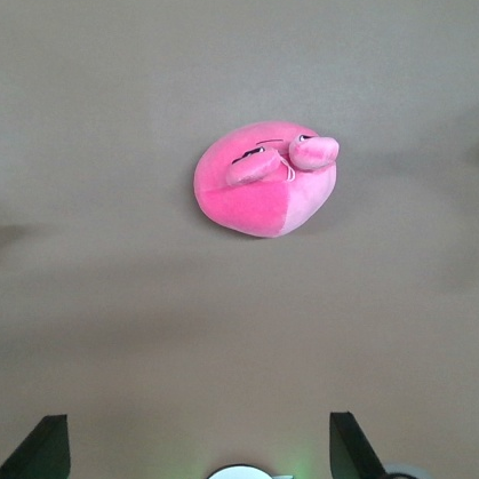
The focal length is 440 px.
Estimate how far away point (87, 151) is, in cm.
65.2
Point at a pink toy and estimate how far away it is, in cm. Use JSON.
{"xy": [265, 176], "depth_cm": 50.8}
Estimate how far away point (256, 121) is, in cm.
64.9
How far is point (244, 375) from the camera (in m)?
0.724
